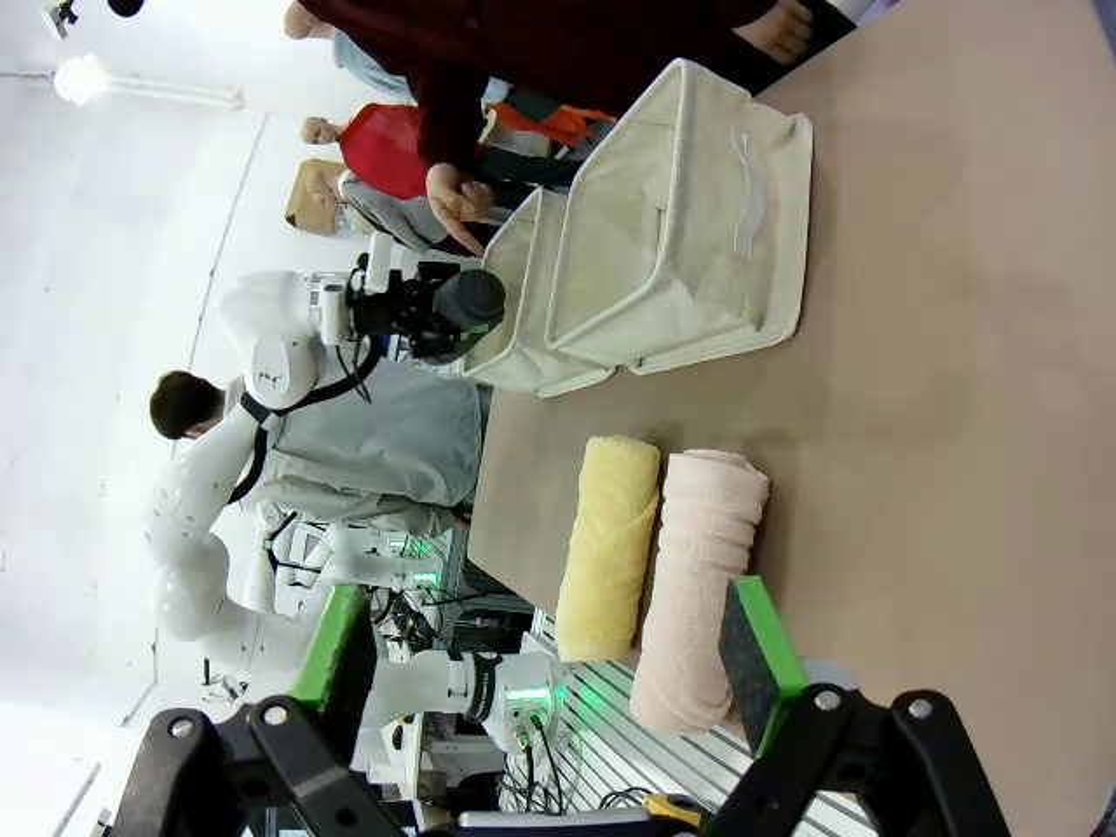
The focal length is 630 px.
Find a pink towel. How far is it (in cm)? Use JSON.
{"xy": [715, 496], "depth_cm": 44.8}
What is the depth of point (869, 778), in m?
0.089
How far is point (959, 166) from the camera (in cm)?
33.5
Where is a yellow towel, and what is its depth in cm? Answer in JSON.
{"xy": [618, 492], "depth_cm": 59.7}
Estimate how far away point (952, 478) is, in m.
0.322
